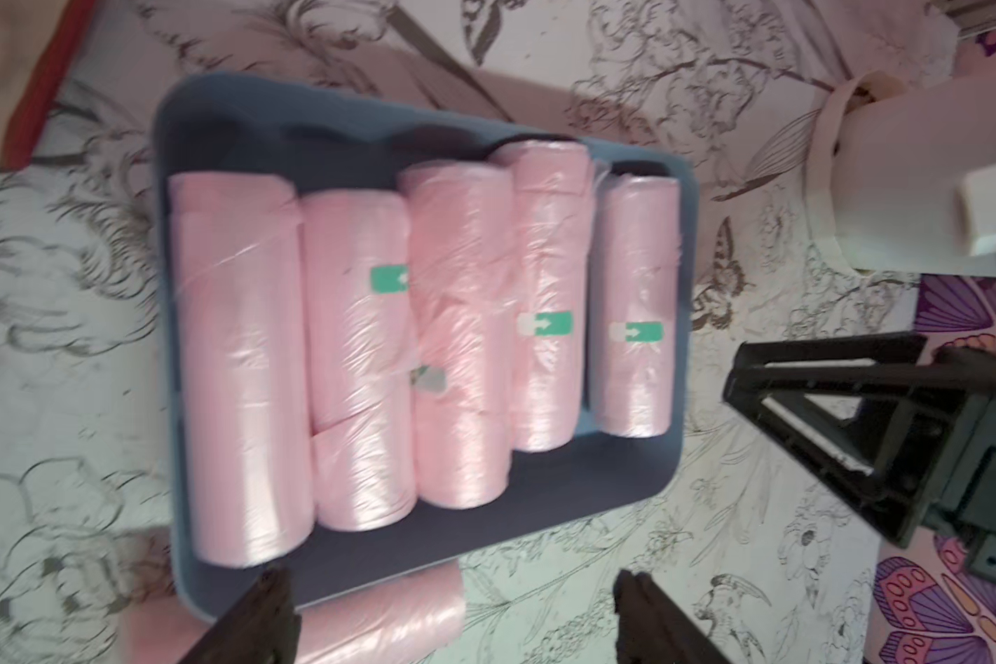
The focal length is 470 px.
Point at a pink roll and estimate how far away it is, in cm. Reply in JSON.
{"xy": [236, 212], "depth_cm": 15.4}
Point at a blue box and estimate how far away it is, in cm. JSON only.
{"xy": [231, 122], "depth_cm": 18.0}
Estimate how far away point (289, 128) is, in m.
0.194
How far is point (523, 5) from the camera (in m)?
0.250
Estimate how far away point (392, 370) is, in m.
0.188
